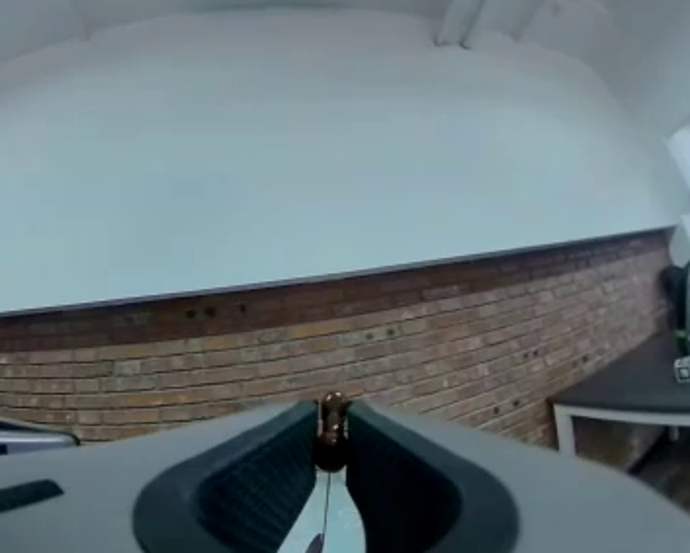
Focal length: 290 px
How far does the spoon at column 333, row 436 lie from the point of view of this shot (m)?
0.099 m
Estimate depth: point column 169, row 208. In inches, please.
36.5 in
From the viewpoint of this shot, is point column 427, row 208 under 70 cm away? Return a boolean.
False
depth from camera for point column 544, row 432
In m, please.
1.099 m
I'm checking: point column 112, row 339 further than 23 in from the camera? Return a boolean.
True
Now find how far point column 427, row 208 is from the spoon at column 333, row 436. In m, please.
1.106 m
